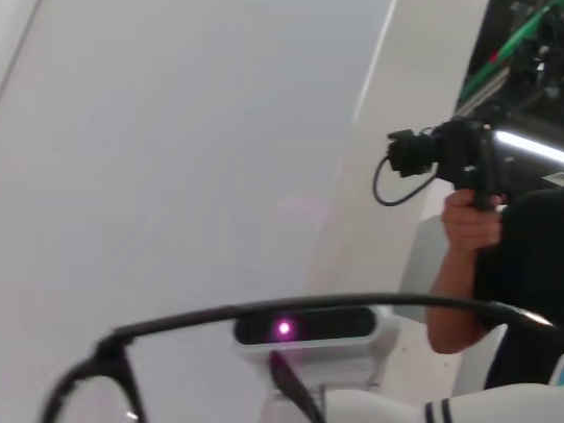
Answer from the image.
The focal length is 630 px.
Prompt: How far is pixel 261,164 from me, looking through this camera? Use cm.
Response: 69.6 cm

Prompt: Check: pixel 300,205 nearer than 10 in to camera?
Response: no

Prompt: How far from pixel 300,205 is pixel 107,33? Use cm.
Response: 28.5 cm

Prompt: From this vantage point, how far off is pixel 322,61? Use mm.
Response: 711 mm

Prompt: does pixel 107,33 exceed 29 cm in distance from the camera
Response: yes

